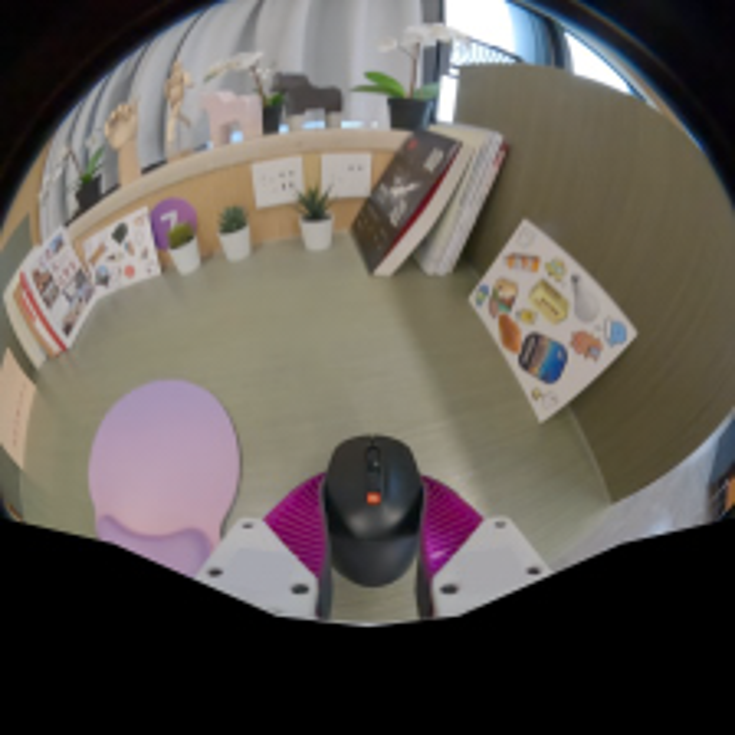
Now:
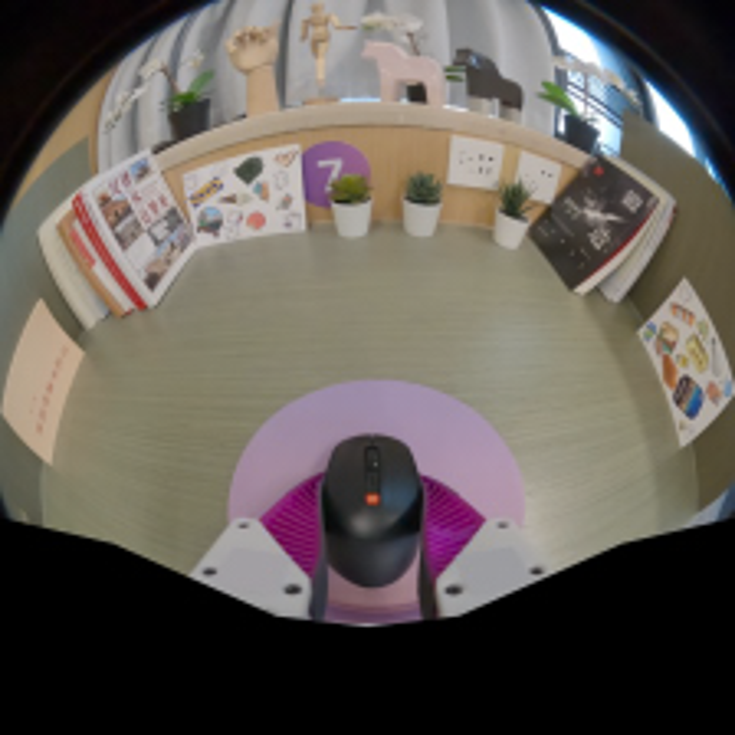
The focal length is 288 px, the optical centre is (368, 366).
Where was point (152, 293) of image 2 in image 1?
[68, 338]
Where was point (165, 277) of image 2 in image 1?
[76, 324]
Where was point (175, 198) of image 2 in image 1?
[81, 261]
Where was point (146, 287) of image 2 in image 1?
[63, 334]
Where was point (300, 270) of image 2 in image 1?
[146, 308]
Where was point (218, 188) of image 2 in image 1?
[104, 250]
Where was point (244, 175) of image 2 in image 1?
[117, 238]
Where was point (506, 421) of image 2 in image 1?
[239, 402]
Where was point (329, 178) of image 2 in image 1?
[170, 228]
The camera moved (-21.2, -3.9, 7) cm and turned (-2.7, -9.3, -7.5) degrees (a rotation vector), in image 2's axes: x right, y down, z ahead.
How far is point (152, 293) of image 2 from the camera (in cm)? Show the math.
Same point in image 1: (68, 338)
Lens distortion: too large to triangulate
Depth ≈ 32.5 cm
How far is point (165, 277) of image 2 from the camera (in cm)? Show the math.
Same point in image 1: (76, 324)
Lens distortion: too large to triangulate
Depth ≈ 34.9 cm
